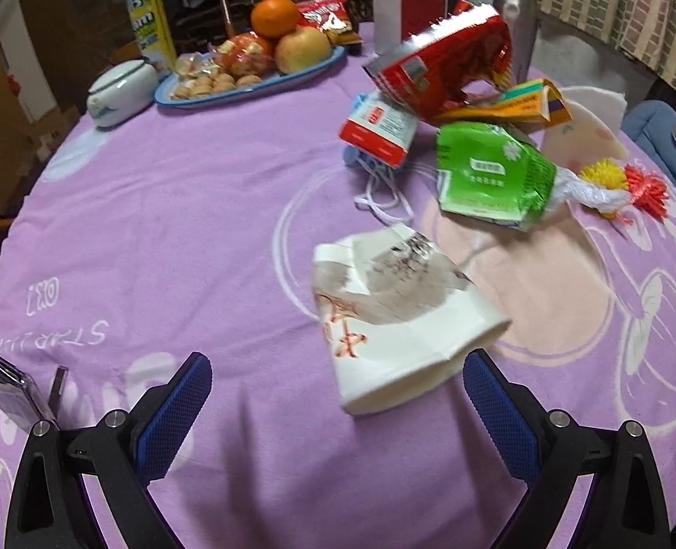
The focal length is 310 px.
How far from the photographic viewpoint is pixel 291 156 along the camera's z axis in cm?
25.4

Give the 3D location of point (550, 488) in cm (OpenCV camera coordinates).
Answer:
(4.5, 4.6, 4.1)

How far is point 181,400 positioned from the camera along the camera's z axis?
0.084 metres

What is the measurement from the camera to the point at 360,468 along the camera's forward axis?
12.4 cm

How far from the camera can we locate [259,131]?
0.285 m

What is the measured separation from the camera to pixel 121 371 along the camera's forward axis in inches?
6.05

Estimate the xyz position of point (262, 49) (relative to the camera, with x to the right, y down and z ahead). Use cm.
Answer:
(-10.5, -31.2, 33.5)

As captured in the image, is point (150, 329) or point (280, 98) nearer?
point (150, 329)

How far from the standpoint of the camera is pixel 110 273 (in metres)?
0.198

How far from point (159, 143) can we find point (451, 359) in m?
0.377

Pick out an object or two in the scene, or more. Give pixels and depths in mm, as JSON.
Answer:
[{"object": "white lidded jar", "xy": [120, 90], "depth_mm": 328}, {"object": "green wrapper", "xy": [487, 178], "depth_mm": 181}, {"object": "blue fruit plate", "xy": [247, 83], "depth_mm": 323}, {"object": "purple tablecloth", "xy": [163, 227], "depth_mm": 219}, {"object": "small red-and-white carton", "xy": [380, 130], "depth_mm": 184}, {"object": "red snack bag", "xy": [447, 68], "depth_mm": 175}]

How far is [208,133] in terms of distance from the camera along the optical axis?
11.67 inches

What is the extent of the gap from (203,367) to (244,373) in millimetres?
51

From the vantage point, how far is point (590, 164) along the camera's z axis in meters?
0.194

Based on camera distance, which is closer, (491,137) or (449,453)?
(449,453)

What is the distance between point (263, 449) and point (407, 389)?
0.252 ft

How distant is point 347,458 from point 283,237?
14.1 centimetres

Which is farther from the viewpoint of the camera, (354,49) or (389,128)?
(354,49)
